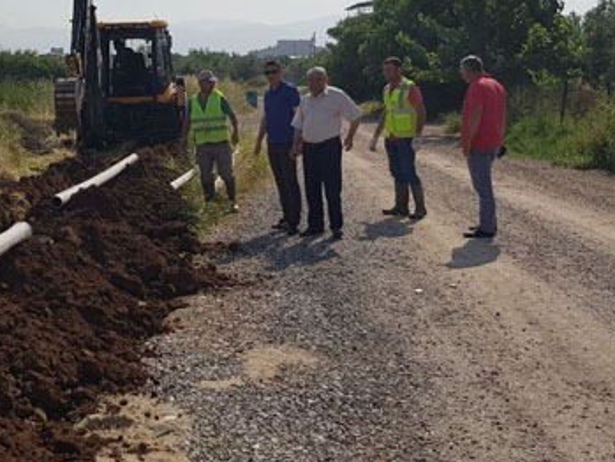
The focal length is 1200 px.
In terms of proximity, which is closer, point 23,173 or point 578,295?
point 578,295

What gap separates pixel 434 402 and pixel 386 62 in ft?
26.3

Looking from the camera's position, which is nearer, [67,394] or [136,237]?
[67,394]

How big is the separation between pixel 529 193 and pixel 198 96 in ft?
19.2

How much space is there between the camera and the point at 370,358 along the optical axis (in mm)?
7957

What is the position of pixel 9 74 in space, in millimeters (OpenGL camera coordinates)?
(-18439, 9660, -73781)

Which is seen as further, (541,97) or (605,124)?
(541,97)

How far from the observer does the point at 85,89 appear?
75.7 feet

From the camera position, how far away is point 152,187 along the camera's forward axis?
17277mm

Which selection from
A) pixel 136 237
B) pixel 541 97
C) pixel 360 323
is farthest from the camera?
pixel 541 97

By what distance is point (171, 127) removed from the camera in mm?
25230

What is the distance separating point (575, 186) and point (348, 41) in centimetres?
4518

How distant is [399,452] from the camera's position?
6.06m

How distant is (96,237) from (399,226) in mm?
4079

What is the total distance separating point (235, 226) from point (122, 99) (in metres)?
10.9

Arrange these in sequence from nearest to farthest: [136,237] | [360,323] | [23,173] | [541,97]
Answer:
1. [360,323]
2. [136,237]
3. [23,173]
4. [541,97]

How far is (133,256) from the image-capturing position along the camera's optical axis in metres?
11.2

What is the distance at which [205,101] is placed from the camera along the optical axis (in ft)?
48.7

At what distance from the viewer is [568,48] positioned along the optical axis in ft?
115

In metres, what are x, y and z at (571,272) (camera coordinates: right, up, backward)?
(2.39, -0.37, -11.00)

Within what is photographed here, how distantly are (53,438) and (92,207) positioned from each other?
8040 mm

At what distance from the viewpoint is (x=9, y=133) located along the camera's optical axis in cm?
2419

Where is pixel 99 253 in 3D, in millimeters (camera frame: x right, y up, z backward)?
(-1908, -202, -10979)
